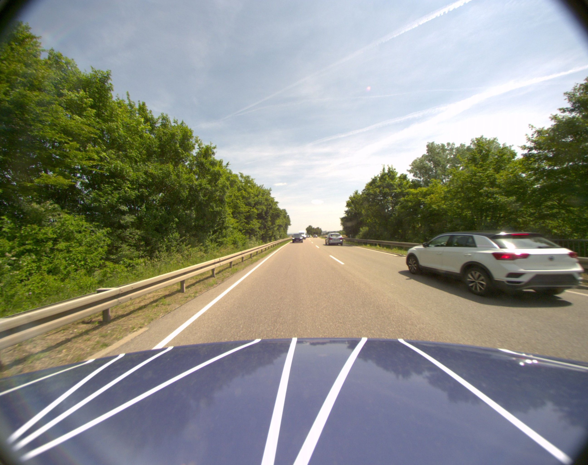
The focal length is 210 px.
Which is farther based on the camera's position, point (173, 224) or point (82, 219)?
point (173, 224)

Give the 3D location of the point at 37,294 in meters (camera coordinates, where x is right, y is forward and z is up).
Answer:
(-6.18, 4.95, -1.42)

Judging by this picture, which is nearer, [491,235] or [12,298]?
[12,298]

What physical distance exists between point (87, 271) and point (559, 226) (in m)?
21.0

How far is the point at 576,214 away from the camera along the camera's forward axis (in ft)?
30.8

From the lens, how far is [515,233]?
38.6 feet

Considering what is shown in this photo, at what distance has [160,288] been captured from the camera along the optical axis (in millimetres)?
4736

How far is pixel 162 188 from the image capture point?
10.2 m

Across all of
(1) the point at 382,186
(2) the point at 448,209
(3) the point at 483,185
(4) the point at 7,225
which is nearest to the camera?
(4) the point at 7,225

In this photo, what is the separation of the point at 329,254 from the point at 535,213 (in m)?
12.2

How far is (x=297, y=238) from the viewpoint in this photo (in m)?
37.1

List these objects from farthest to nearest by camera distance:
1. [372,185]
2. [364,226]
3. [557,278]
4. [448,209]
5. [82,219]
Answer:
[364,226], [372,185], [448,209], [82,219], [557,278]

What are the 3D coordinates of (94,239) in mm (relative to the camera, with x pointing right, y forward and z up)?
(-6730, 6933, -151)

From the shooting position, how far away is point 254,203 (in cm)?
2230

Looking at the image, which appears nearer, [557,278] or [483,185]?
[557,278]

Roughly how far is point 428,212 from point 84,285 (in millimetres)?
22741

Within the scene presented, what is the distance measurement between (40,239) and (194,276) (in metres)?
4.03

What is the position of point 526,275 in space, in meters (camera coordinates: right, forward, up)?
(4.24, 3.78, -0.75)

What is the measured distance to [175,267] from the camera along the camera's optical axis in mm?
10259

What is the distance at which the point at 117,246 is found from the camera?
8.16 meters

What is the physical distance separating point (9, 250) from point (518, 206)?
63.8ft

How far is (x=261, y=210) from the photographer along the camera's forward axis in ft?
83.5

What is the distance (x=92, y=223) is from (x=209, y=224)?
683 centimetres
